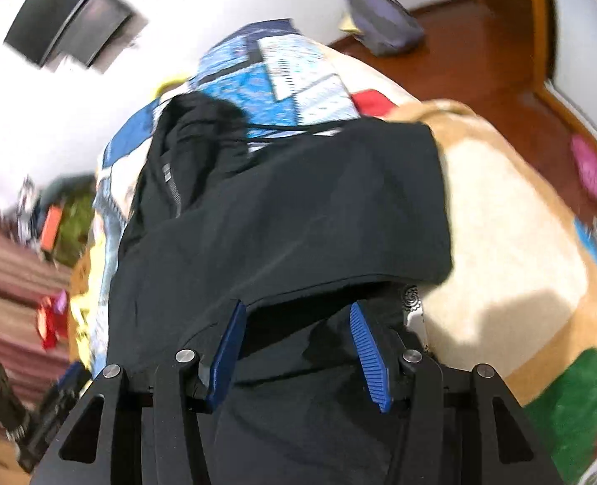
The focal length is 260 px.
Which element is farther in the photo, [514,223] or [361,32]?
[361,32]

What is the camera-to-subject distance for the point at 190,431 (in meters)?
0.046

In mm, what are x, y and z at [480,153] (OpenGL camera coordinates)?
(159, 78, -173)

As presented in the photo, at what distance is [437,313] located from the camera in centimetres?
14.5

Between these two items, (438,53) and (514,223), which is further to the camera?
(438,53)

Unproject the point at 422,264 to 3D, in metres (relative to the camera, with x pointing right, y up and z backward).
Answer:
(0.083, -0.015, -0.156)

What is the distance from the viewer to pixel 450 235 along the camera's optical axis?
15.8cm

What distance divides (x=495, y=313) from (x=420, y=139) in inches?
5.83

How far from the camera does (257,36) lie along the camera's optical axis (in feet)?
1.607

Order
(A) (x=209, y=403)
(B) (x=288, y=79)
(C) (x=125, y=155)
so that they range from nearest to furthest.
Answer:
1. (A) (x=209, y=403)
2. (B) (x=288, y=79)
3. (C) (x=125, y=155)

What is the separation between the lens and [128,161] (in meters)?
0.580

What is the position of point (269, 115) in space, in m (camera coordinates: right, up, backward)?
(-0.047, 0.209, -0.383)

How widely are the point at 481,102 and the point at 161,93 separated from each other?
1587 millimetres

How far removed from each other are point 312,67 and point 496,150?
0.358m

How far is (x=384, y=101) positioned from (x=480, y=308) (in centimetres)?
31.8

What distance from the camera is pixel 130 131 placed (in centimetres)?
60.2

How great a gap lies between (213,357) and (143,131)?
0.754 metres

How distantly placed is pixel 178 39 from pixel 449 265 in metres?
1.522

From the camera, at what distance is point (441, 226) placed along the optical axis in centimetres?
16.4

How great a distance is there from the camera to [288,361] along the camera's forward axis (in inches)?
6.65

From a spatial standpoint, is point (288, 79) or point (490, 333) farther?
point (288, 79)

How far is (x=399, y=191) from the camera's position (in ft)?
0.587

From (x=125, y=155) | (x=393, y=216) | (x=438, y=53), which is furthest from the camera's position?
(x=438, y=53)
